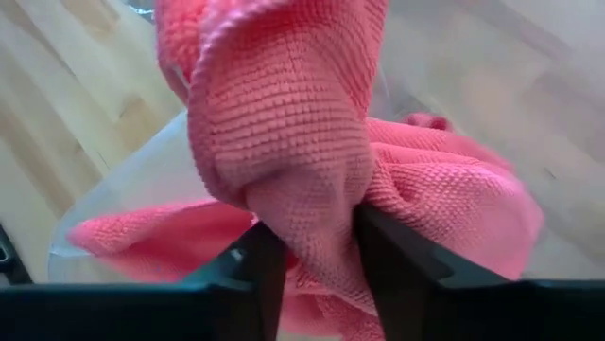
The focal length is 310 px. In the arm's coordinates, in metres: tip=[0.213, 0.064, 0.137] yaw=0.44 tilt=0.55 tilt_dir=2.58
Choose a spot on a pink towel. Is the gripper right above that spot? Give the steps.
Pink towel: pixel (274, 58)
Where the gripper would land: (331, 221)
Offset right in the picture ≈ -0.005 m
Offset up in the picture ≈ 0.043 m
Picture right, in the arm's axes = (cos(yaw), sin(yaw)) = (cos(0.44), sin(0.44)) = (0.905, 0.426)
Picture up, in the arm's axes = (-sin(yaw), cos(yaw)) = (-0.426, 0.905)
Move = offset right × picture right + offset up × picture up = -0.005 × (0.905, 0.426) + 0.043 × (-0.426, 0.905) = (-0.023, 0.037) m
Goal = tip + move = (0.213, 0.064) + (-0.023, 0.037) = (0.190, 0.101) m
Distance to move = √((-0.023)² + 0.037²) = 0.044 m
Lined up (within 0.02 m)? 0.044 ≥ 0.02, so no
